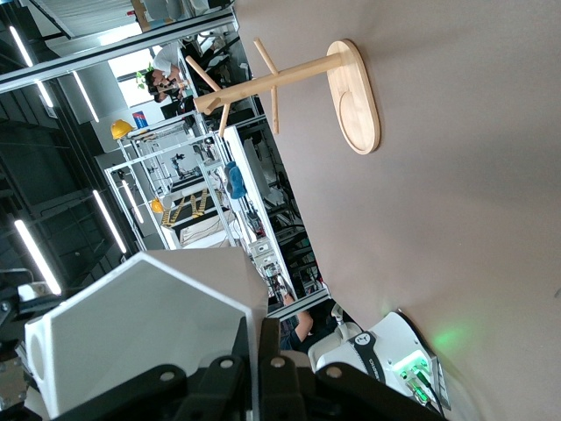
* **camera depth of the surface at <375, 395>:** 0.097 m
* **the surface at <132, 333> compared to the surface at <141, 383>, nearer:** the surface at <141, 383>
* **measured depth of the surface at <291, 111>:** 1.065 m
* **the surface at <282, 77> depth estimate:** 0.611 m
* **the surface at <54, 376> range from camera:** 0.133 m
* **the surface at <126, 46> distance from lens:** 1.188 m
* **the surface at <291, 111>–the surface at <126, 46> distance:** 0.650 m
* **the surface at <141, 383> to the surface at <282, 77> dist:** 0.588 m
